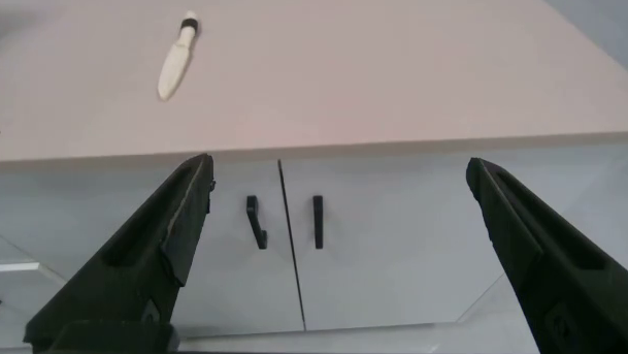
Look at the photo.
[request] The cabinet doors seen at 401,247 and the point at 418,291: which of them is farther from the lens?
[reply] I think the point at 418,291.
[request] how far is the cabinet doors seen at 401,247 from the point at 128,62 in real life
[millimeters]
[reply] Around 470mm.
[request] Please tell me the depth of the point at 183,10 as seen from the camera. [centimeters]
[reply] The point at 183,10 sits about 55.2cm away.
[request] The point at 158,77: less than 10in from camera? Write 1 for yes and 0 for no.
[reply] 0
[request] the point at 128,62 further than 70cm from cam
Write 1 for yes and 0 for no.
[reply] 0
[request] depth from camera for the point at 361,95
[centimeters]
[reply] Estimated at 39.9cm.
